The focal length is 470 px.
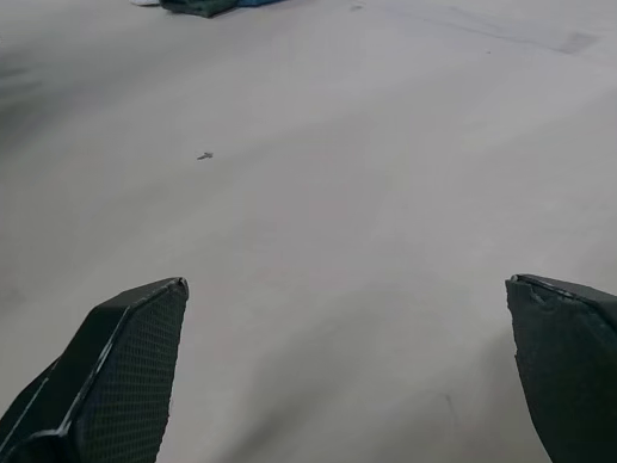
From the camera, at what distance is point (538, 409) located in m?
0.083

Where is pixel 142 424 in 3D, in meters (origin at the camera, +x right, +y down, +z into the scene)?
(-0.027, 0.031, 0.073)

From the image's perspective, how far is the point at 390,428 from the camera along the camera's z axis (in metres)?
0.122

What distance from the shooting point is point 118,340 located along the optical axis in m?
0.067

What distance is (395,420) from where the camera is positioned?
124 millimetres

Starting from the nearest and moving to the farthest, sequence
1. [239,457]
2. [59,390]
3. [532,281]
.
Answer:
[59,390] < [532,281] < [239,457]

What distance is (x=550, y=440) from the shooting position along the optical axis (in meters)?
0.078

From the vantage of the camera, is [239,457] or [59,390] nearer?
[59,390]

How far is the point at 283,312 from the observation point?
0.511 feet

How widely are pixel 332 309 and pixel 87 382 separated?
0.334ft

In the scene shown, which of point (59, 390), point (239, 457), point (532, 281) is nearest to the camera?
point (59, 390)

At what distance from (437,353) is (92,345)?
10.1 cm

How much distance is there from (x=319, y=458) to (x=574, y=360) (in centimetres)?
7.2

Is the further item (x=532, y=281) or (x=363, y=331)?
(x=363, y=331)

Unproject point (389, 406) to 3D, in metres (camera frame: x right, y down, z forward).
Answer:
(0.022, 0.048, 0.128)

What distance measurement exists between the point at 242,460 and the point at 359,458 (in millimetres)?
31

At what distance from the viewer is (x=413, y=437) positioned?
11.9 cm

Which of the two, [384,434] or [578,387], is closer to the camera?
[578,387]

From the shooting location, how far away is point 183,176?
0.234 metres

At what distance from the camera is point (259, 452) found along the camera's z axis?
12.2 centimetres

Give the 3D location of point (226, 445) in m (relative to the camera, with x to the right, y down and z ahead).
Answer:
(-0.022, 0.058, 0.124)

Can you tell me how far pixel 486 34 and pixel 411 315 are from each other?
0.778ft

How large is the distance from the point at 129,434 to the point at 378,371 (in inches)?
3.30
